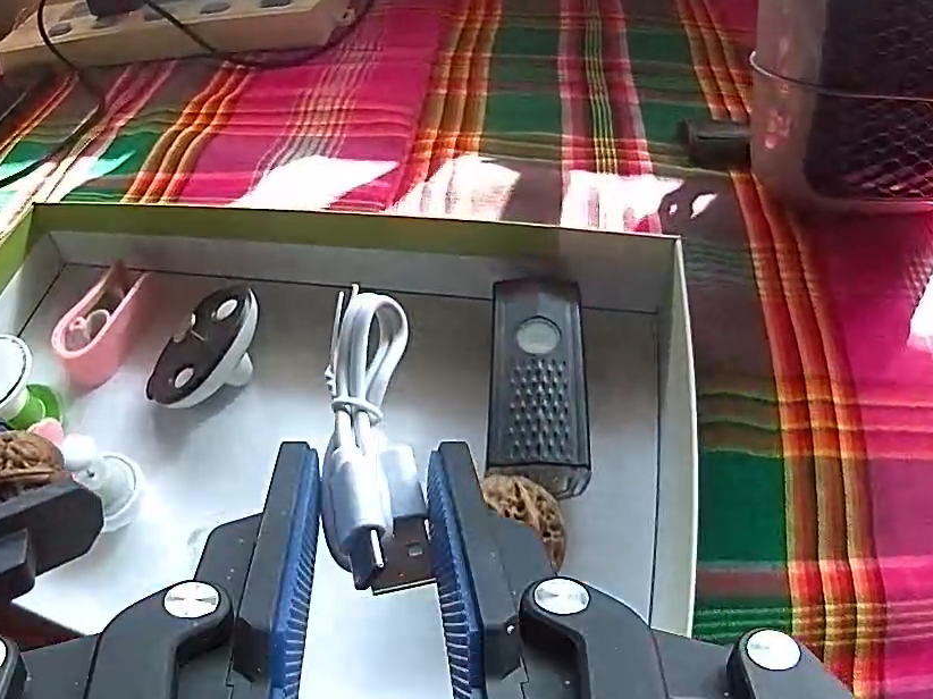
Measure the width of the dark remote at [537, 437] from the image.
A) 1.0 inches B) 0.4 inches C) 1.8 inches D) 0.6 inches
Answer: A) 1.0 inches
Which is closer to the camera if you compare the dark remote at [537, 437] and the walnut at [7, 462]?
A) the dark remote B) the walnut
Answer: B) the walnut
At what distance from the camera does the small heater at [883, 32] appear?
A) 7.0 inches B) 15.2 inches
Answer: A) 7.0 inches
